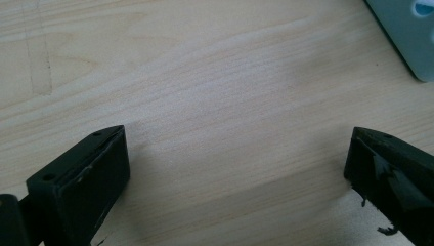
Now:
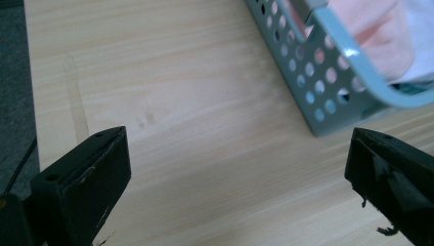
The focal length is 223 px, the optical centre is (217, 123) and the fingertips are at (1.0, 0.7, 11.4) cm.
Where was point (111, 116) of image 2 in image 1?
[84, 49]
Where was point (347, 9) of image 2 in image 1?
out of view
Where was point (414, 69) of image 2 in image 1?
out of view
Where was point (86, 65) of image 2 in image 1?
out of view
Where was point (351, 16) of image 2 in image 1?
out of view
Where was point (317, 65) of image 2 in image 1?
out of view
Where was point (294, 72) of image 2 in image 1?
out of view
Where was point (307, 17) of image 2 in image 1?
out of view
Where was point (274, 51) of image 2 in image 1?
out of view
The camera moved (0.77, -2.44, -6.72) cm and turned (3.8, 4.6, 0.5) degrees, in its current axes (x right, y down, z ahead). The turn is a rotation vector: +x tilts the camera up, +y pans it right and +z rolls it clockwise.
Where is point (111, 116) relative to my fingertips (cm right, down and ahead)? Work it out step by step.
Match in image 1: (84, 49)
Lens distortion: small
Corrected for the turn = (84, 49) rotated by (-3.8, -4.6, -0.5) degrees = (61, 63)
Parallax in y = 63 - 116 = -53 px
Pixels from centre = 63 - 123 = -60 px
Depth = (focal length * move down - pixels from centre * move ahead) / parallax = (223 * (-2.44) - (-60) * (-6.72)) / (-53) = (-544.12 - 403.2) / (-53) = -947.32 / (-53) = 17.9 cm
Right of the camera = (x - centre x) * depth / focal length = (111 - 217) * 17.9 / 223 = -8.5 cm
Down from the camera = (y - centre y) * depth / focal length = (116 - 123) * 17.9 / 223 = -0.6 cm
Offset = (right, down, depth) - fingertips = (-8.5, -0.6, 17.9) - (1.0, 0.7, 11.4) = (-9.5, -1.3, 6.5) cm
Between the fingers? no
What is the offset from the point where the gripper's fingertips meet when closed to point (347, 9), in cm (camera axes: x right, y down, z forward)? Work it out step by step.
Match in image 1: out of view, so can't triangulate
Estimated depth: about 19.3 cm
Right of the camera: about 11.4 cm
Down from the camera: about -9.9 cm
Offset = (right, down, depth) - fingertips = (11.4, -9.9, 19.3) - (1.0, 0.7, 11.4) = (10.4, -10.6, 7.9) cm
Between the fingers? no
